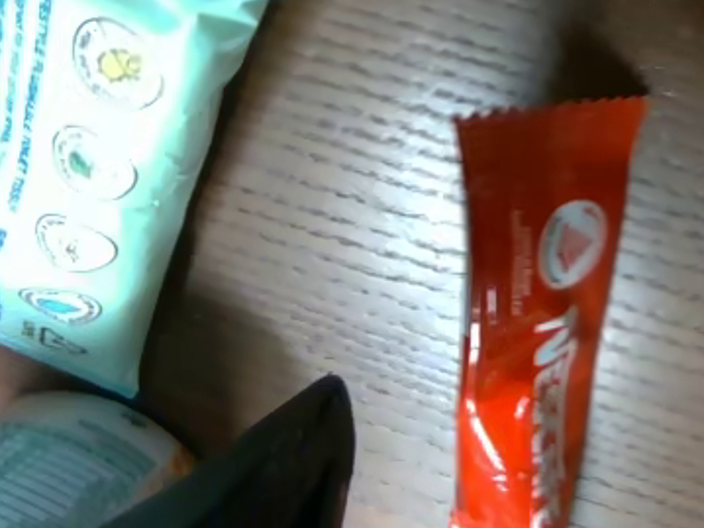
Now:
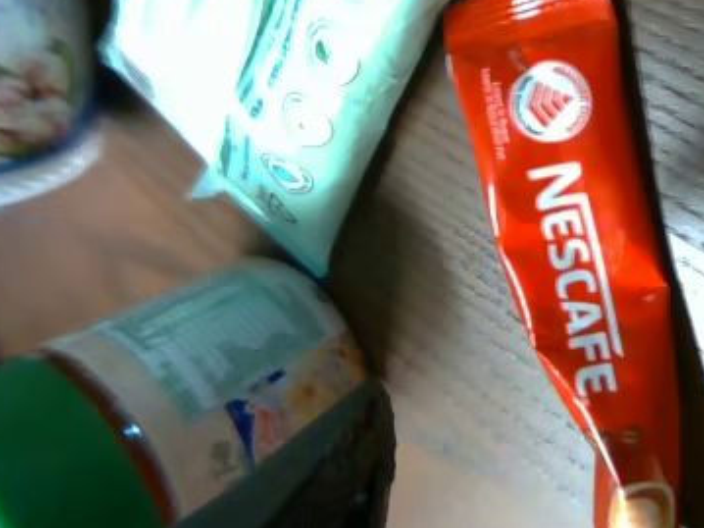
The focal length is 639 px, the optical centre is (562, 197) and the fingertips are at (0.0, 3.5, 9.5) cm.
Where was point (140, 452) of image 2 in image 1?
out of view
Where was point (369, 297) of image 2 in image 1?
[202, 405]
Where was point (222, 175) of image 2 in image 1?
out of view
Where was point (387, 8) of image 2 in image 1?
[160, 106]
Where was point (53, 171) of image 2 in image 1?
out of view
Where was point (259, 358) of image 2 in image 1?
[71, 525]
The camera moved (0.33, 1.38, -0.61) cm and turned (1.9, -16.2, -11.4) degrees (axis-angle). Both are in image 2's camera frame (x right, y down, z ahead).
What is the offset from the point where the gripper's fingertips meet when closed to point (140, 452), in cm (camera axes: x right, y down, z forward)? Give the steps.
Same point in image 1: out of view, so can't triangulate
Depth ≈ 13.1 cm
Right of the camera ≈ -8.8 cm
Down from the camera ≈ 5.3 cm
Offset = (right, down, depth) - fingertips = (-8.8, 5.3, 13.1) - (0.0, 3.5, 9.5) = (-8.8, 1.8, 3.6) cm
Between the fingers? no
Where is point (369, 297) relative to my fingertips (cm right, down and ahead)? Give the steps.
Same point in image 1: (202, 405)
Lens distortion: small
Corrected for the turn = (202, 405) rotated by (-1.9, 16.2, 11.4) degrees = (378, 353)
Shift in y = 353 - 297 = 56 px
Pixels from centre = 353 - 197 = 156 px
Depth = (focal length × move down - pixels from centre × move ahead) / shift = (639 × 1.38 - 156 × (-0.61)) / 56 = (881.82 - (-95.16)) / 56 = 976.98 / 56 = 17.4 cm
Right of the camera = (x - centre x) × depth / focal length = (369 - 562) × 17.4 / 639 = -5.3 cm
Down from the camera = (y - centre y) × depth / focal length = (297 - 197) × 17.4 / 639 = 2.7 cm
Offset = (right, down, depth) - fingertips = (-5.3, 2.7, 17.4) - (0.0, 3.5, 9.5) = (-5.3, -0.8, 7.9) cm
Between the fingers? no
